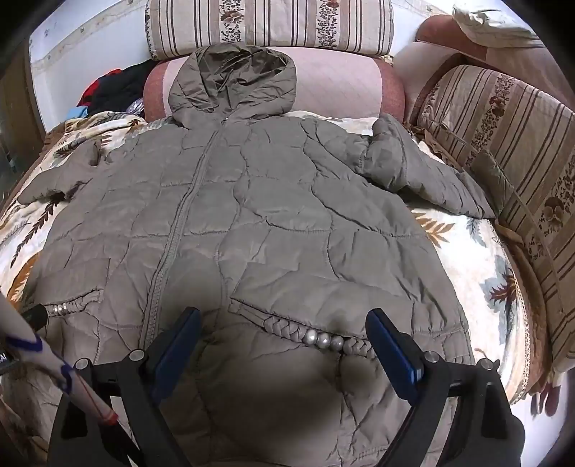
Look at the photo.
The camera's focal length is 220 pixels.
Say the depth of pixel [298, 394]. (Unit: inches)
4.6
So how far away from us is pixel [187, 199] in this picture (inches)?
9.4
how much deeper in the frame is pixel [210, 213] than pixel [219, 261]
(Unit: inches)
1.6
Which is nearest the camera out of pixel [253, 423] and pixel [236, 297]?
pixel [253, 423]
2 inches: is pixel [134, 291] farther than that from the camera? (yes/no)
yes
